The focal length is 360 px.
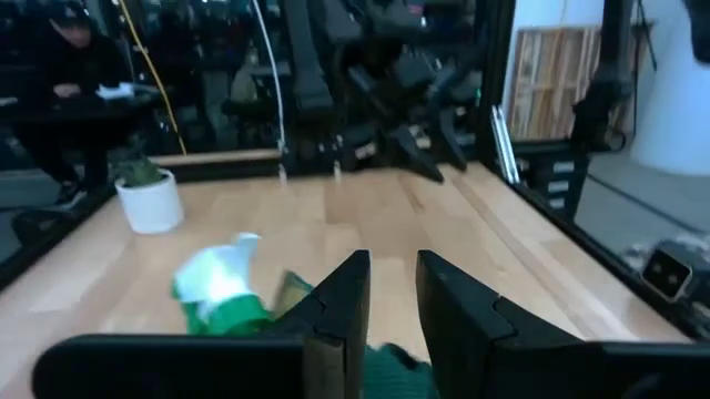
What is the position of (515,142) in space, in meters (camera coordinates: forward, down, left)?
(0.805, -0.137, -0.353)

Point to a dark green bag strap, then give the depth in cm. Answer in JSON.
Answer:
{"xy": [391, 369], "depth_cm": 13.0}

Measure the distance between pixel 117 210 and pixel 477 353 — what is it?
697 mm

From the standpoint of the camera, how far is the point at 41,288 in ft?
1.395

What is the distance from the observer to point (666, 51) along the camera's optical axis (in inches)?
108.17

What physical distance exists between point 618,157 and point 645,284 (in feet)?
10.796

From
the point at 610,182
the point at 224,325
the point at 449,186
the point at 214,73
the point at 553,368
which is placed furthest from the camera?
the point at 214,73

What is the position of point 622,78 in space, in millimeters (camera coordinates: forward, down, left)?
(669, -236, -499)

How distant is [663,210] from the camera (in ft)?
7.198

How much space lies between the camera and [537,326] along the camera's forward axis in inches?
2.45

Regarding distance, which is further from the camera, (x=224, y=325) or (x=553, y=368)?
(x=224, y=325)

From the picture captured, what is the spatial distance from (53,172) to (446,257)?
273.6 cm

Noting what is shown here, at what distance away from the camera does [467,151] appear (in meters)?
0.764

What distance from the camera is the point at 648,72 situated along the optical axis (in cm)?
297.2

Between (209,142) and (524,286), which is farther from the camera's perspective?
(209,142)

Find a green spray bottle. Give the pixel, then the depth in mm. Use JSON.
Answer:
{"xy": [220, 302], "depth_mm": 184}

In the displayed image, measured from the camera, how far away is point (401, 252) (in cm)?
47.3

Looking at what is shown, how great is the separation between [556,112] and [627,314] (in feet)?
11.275

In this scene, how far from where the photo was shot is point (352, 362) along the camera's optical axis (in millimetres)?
65
